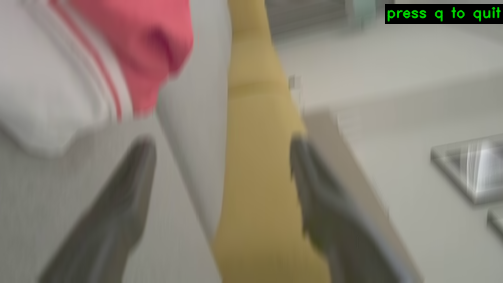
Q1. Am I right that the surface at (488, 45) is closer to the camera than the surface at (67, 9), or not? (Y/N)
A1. N.

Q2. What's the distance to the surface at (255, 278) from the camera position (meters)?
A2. 0.91 metres.

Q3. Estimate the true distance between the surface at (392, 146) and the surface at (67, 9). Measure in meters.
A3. 2.21 metres.

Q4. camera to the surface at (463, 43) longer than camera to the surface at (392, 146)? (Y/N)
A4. Y.

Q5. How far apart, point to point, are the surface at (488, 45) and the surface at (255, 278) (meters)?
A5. 2.57 metres.

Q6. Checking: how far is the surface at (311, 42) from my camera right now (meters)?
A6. 3.51 metres.

